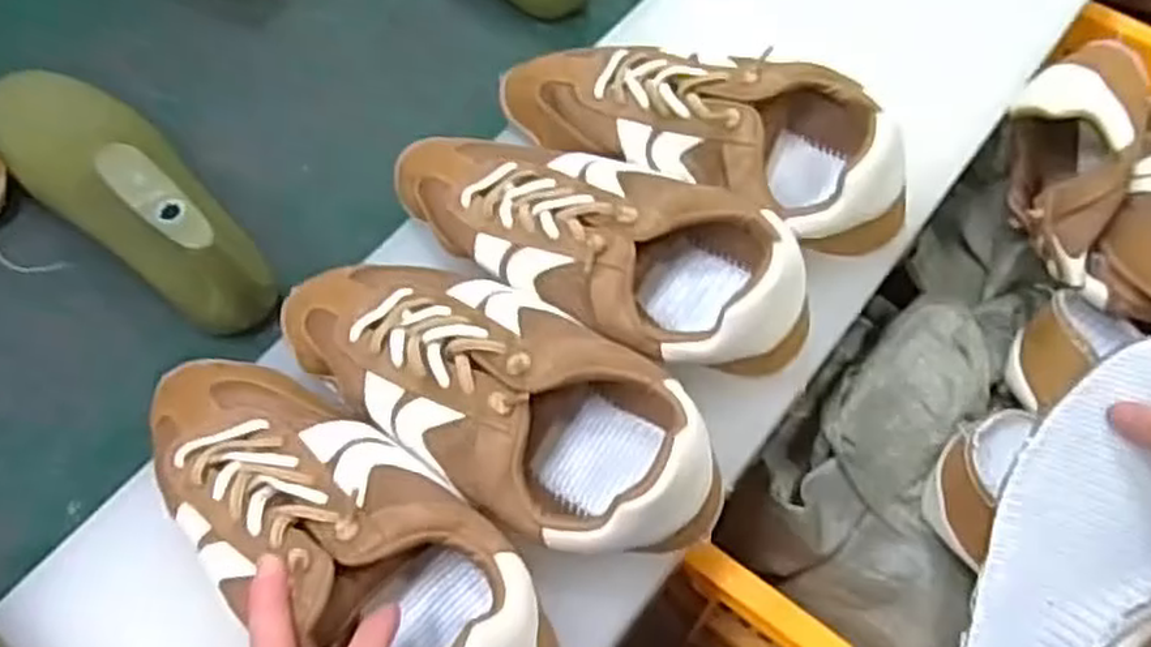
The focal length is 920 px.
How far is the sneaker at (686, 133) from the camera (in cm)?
54.1
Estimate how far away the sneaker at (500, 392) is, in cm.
45.2
